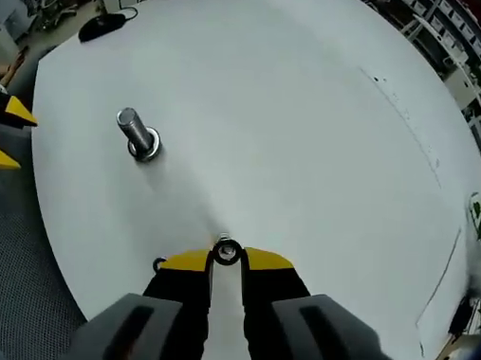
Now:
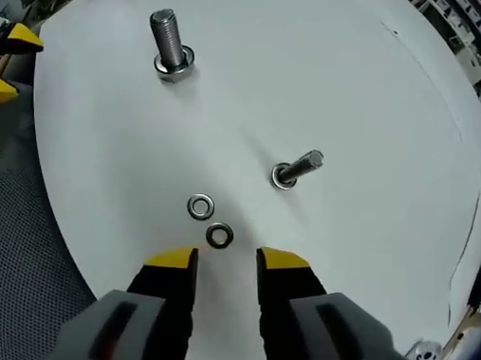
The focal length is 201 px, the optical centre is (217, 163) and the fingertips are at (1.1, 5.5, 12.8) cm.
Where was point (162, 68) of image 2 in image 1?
[133, 150]
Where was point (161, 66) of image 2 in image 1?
[133, 148]
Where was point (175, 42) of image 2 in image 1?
[141, 132]
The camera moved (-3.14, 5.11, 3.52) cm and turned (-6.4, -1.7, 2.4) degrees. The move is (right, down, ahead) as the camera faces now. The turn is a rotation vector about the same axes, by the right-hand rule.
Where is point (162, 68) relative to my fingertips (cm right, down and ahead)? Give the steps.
Same point in image 1: (133, 150)
Lens distortion: too large to triangulate
Estimated depth ~ 15.5 cm
Right of the camera ~ -4.7 cm
Down from the camera ~ -8.2 cm
Offset = (right, down, depth) - fingertips = (-4.7, -8.2, 15.5) - (1.1, 5.5, 12.8) = (-5.8, -13.7, 2.7) cm
Is that point where the fingertips would close? no
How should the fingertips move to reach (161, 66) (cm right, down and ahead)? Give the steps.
Same point in image 1: (133, 148)
Lens distortion: too large to triangulate
Estimated depth ~ 15.5 cm
Right of the camera ~ -4.8 cm
Down from the camera ~ -8.4 cm
Offset = (right, down, depth) - fingertips = (-4.8, -8.4, 15.5) - (1.1, 5.5, 12.8) = (-5.9, -13.9, 2.7) cm
Is that point where the fingertips would close? no
